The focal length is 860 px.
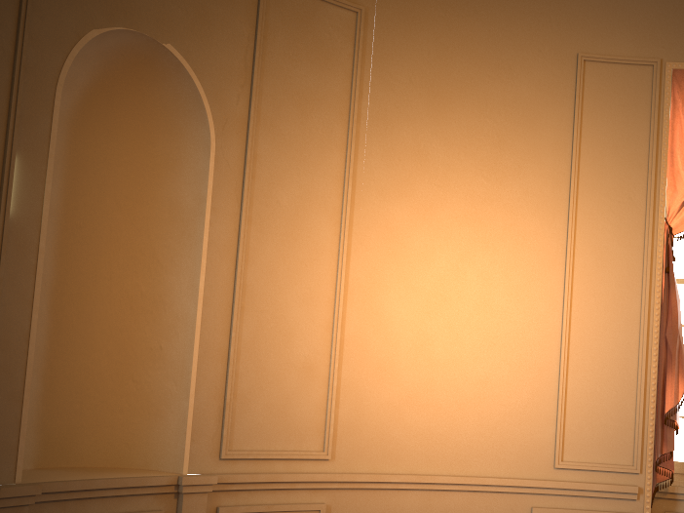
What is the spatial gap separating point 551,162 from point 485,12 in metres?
1.09

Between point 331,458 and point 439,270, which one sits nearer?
point 331,458

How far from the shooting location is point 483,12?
5.88 m

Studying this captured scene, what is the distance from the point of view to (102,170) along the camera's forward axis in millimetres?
4965

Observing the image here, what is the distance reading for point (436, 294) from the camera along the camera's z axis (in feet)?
18.2

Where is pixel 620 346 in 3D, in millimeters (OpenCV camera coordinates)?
(1852, 595, 5585)

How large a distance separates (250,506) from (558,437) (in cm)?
205

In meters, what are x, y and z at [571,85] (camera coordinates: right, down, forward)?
(1.56, -1.17, 5.87)

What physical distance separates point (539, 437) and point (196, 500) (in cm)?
225

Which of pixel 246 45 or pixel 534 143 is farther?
pixel 534 143

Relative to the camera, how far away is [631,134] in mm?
5796

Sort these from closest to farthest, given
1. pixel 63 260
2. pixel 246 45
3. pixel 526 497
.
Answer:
pixel 63 260 < pixel 246 45 < pixel 526 497

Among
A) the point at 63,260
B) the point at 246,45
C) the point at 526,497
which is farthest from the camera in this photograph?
the point at 526,497

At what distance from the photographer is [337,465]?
520 centimetres

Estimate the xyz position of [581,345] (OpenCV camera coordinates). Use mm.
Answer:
(1591, 589, 5608)

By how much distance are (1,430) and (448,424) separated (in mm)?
2665

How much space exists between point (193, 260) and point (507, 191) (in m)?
2.14

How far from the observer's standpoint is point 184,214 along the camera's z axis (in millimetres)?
4971

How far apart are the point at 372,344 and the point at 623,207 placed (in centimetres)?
196

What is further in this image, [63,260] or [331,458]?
[331,458]

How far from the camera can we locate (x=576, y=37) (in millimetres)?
5921

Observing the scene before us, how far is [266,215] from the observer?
5129mm

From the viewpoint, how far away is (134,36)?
472 centimetres
